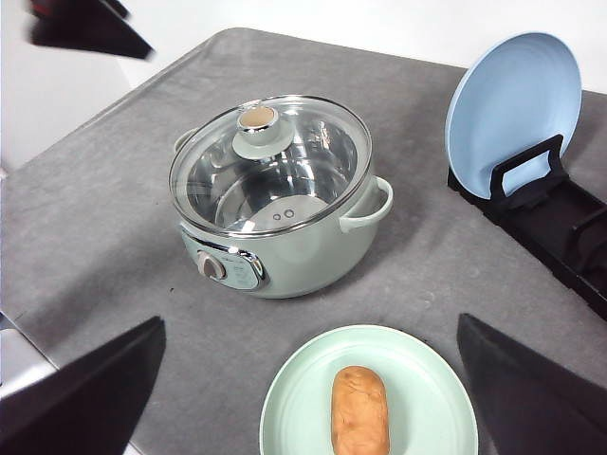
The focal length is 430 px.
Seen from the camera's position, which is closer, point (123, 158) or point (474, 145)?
point (474, 145)

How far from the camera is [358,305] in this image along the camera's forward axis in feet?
1.668

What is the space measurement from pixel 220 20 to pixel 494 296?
95.5 centimetres

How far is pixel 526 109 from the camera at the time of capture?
54.2 centimetres

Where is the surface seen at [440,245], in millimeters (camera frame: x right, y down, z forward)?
(163, 25, 545)

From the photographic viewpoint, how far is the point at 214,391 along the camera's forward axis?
0.468 metres

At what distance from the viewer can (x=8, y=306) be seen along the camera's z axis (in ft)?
1.942

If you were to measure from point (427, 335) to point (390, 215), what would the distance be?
18.0 cm

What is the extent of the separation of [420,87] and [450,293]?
0.427m

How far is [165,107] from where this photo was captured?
867 millimetres

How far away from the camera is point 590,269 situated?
468 millimetres

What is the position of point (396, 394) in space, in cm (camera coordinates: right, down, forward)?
(8.5, 16.8, 42.9)

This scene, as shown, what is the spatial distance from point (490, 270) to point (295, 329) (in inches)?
9.50

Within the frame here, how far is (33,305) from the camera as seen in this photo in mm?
586

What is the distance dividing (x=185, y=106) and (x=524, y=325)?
28.04 inches

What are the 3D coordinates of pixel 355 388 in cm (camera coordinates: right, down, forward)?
(4.0, 14.8, 39.3)

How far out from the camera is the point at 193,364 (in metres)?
0.492

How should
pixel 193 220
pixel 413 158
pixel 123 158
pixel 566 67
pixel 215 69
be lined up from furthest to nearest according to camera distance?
pixel 215 69
pixel 123 158
pixel 413 158
pixel 566 67
pixel 193 220

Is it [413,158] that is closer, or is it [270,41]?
[413,158]

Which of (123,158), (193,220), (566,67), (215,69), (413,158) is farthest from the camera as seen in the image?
(215,69)

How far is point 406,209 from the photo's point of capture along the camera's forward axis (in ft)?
1.946

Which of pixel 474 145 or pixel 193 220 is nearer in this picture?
pixel 193 220

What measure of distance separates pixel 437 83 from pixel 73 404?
797 mm
